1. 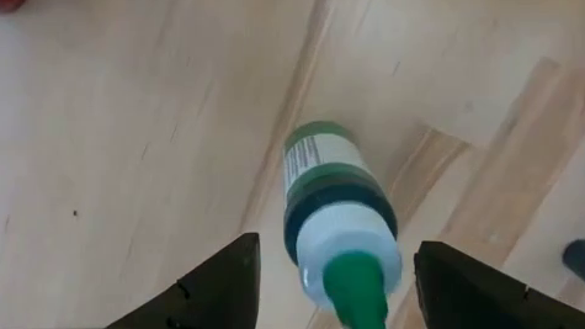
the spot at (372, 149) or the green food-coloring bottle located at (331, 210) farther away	the spot at (372, 149)
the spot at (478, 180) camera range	19.7 centimetres
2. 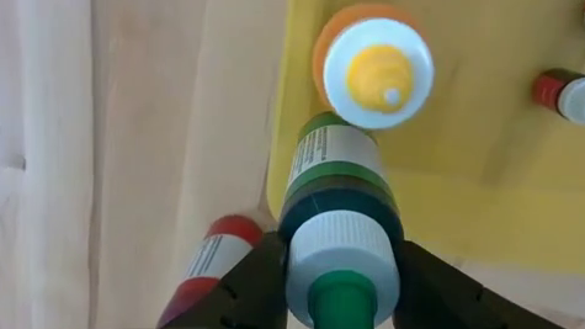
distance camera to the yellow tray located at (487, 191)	20.8 centimetres
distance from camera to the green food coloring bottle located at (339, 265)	8.5 centimetres
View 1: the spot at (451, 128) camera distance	18.8 centimetres
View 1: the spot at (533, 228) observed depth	20.8 centimetres
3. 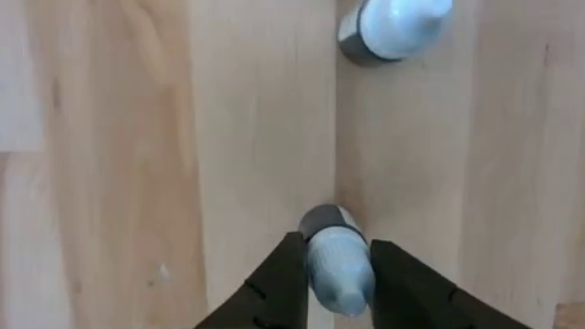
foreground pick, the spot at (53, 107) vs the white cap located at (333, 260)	the white cap located at (333, 260)
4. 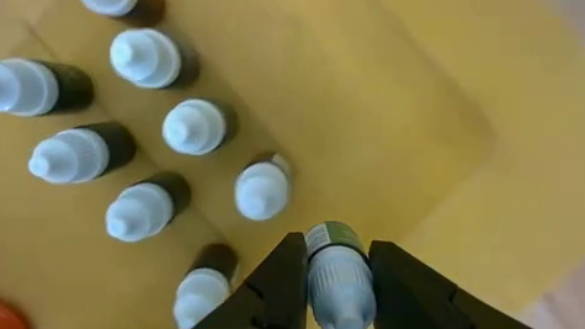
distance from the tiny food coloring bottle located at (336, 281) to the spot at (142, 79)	8.4 centimetres
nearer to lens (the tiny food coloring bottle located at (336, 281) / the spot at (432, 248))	the tiny food coloring bottle located at (336, 281)
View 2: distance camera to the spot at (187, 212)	22.9 centimetres
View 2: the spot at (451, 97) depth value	19.2 centimetres
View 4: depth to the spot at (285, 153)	16.5 centimetres
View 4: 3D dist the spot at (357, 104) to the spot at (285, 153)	3.6 centimetres
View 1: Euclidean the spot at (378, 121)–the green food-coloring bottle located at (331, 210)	9.0 centimetres
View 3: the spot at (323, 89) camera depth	12.6 centimetres
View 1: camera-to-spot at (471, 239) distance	20.9 centimetres
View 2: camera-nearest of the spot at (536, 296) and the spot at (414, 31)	the spot at (414, 31)
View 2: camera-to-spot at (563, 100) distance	16.0 centimetres
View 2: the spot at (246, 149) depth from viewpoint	21.3 centimetres
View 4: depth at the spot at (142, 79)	12.4 centimetres
